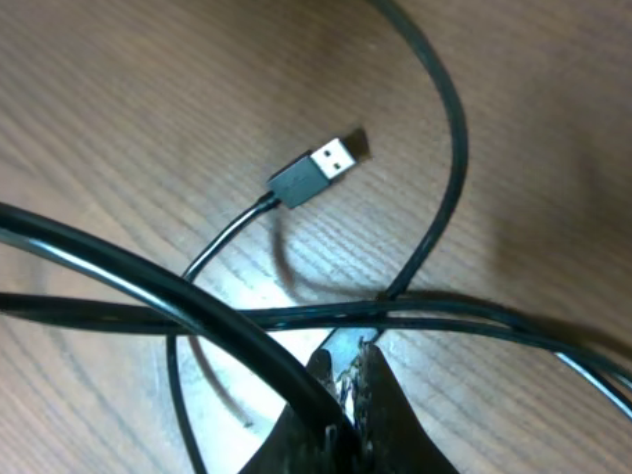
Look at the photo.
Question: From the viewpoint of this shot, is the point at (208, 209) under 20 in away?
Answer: Yes

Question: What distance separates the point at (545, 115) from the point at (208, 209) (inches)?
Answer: 5.3 in

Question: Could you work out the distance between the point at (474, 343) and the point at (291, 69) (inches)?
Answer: 5.0 in

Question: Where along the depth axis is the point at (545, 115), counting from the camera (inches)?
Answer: 5.9 in

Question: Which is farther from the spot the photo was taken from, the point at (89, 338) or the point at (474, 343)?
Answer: The point at (89, 338)

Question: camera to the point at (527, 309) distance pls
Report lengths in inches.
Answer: 6.1 in

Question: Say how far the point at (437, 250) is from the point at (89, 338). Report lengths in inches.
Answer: 6.5 in

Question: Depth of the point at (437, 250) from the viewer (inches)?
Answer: 6.4 in

